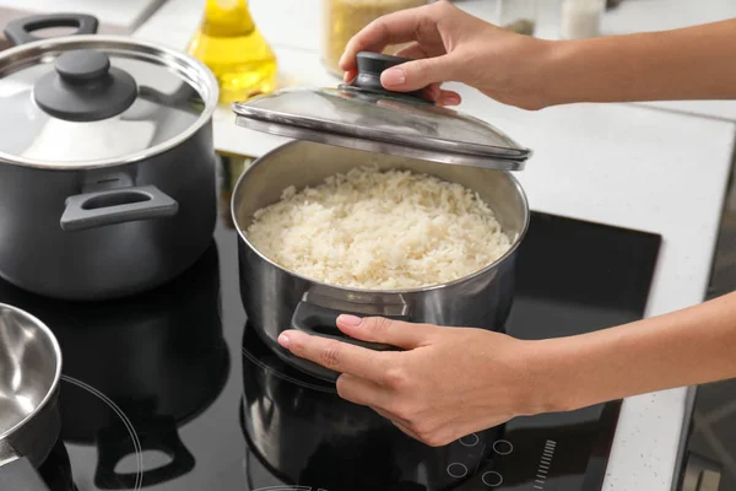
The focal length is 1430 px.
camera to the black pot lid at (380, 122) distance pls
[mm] 968 millimeters
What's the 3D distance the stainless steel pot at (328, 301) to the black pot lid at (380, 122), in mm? 128 millimeters
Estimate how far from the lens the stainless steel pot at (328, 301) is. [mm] 941 millimeters
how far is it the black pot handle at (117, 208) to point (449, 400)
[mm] 263 millimeters
